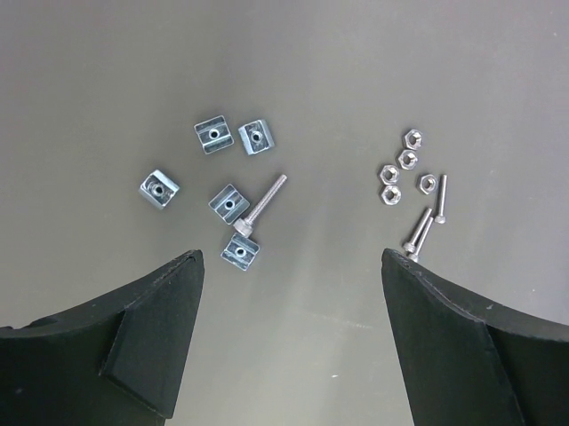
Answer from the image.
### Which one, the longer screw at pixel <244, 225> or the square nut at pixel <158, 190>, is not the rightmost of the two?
the square nut

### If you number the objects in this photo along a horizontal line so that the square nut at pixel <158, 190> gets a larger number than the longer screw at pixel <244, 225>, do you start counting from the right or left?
right

